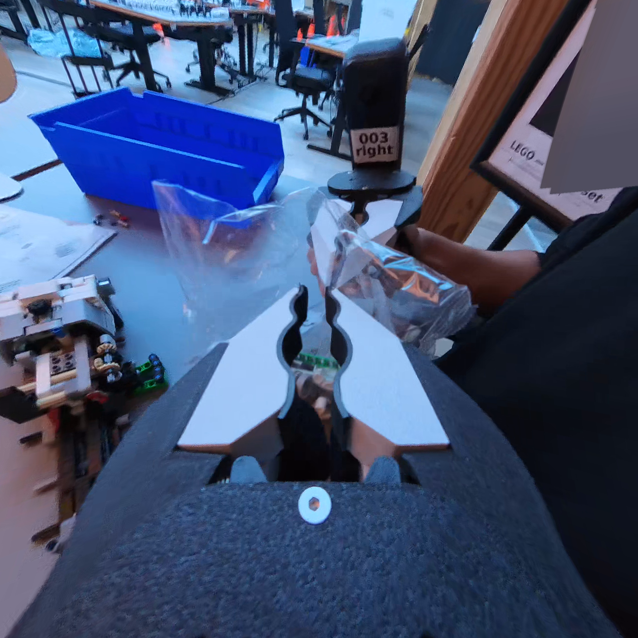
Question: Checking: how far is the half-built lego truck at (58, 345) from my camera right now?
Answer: 0.220 m.

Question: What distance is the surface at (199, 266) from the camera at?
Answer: 0.137 m.

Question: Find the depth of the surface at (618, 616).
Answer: 0.128 m.

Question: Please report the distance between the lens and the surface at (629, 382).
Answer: 0.154 m.

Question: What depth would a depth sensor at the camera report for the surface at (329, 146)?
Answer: 2.877 m.

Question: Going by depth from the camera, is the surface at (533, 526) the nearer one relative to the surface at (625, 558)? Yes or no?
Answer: Yes.

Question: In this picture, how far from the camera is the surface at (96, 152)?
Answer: 0.365 m.

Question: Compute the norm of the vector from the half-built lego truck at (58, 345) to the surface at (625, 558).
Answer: 0.385 m.

